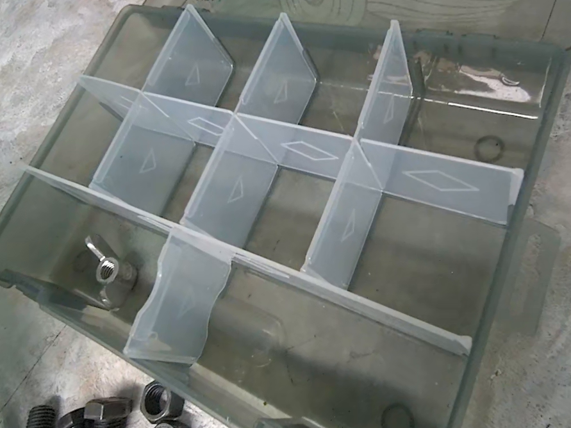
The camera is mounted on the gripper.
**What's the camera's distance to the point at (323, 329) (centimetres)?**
Approximately 22.8 cm

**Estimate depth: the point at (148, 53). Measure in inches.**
Approximately 13.9 in

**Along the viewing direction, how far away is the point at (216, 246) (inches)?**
Approximately 8.4 in

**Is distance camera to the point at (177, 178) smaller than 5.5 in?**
No

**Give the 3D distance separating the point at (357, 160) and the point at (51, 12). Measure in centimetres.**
Approximately 42.7 cm

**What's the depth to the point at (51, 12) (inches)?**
Approximately 19.0 in

